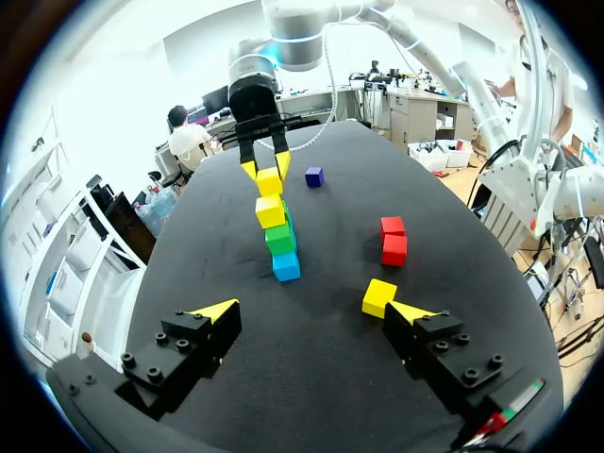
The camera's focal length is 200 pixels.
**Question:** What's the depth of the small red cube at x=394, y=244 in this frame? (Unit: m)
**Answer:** 0.239m

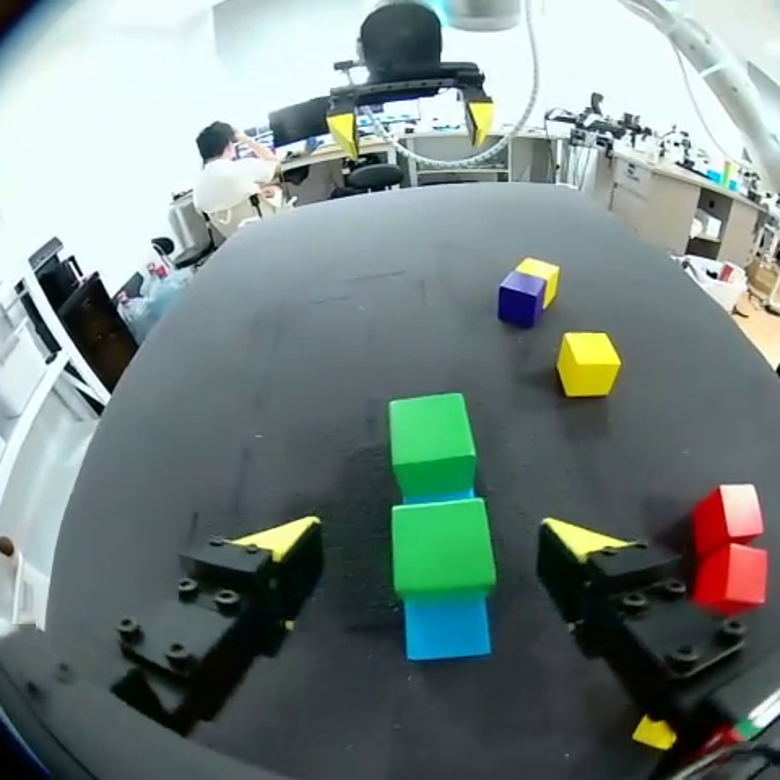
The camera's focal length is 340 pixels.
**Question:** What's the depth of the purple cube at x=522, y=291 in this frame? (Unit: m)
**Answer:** 0.241m

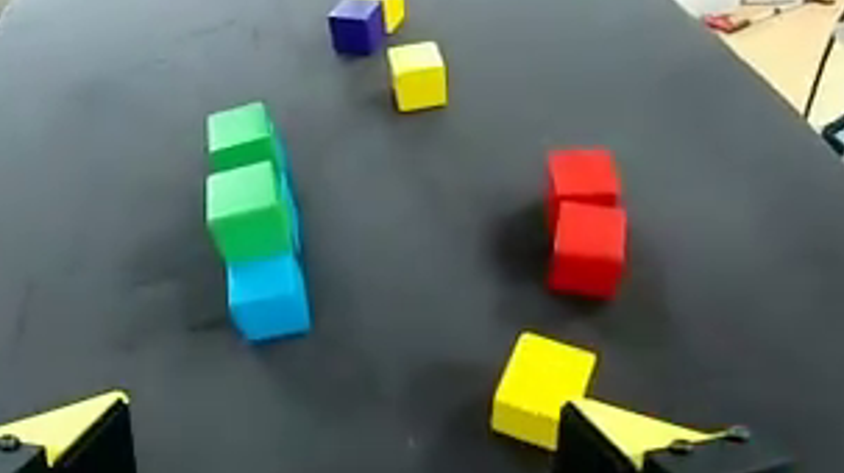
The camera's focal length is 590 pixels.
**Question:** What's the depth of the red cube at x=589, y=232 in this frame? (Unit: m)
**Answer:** 0.238m

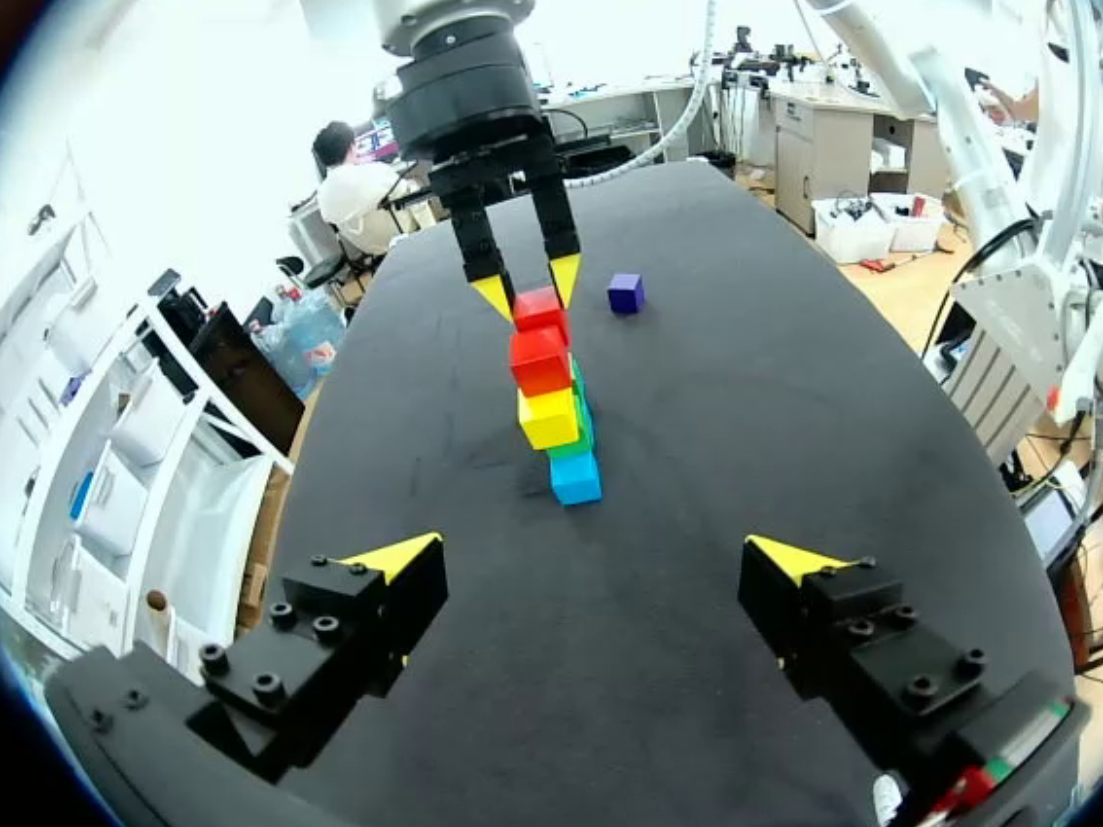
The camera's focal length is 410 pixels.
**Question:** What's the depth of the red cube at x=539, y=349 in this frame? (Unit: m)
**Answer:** 0.241m

